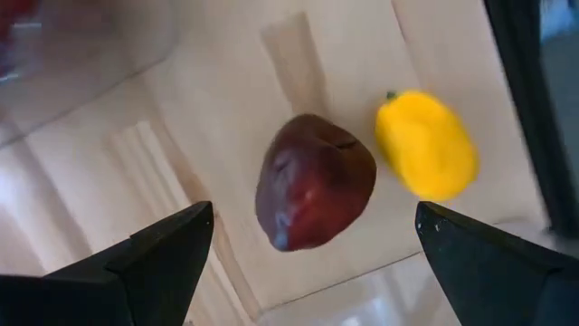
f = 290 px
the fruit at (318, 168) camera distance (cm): 14
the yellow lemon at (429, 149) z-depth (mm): 154
